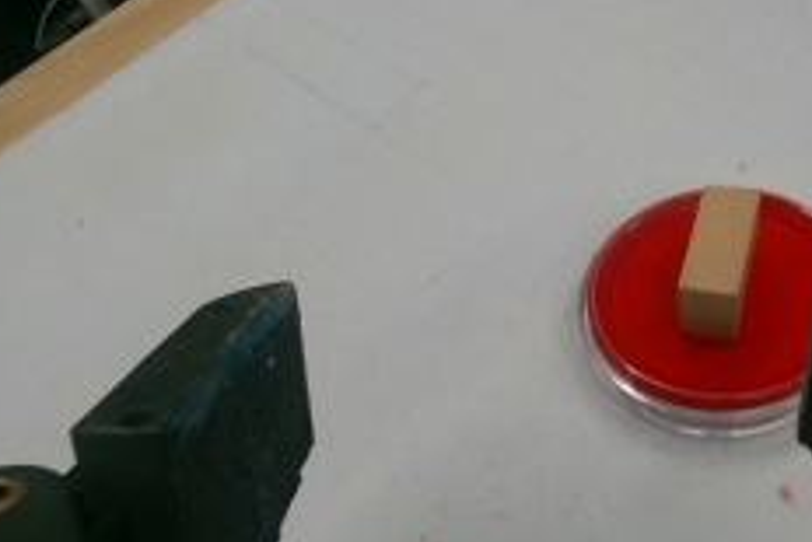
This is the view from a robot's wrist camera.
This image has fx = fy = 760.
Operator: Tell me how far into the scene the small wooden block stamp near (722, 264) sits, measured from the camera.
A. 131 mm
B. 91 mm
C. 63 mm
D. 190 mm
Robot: D
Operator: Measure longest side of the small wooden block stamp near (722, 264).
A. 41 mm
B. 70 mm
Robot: A
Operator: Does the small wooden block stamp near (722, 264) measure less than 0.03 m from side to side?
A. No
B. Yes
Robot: B
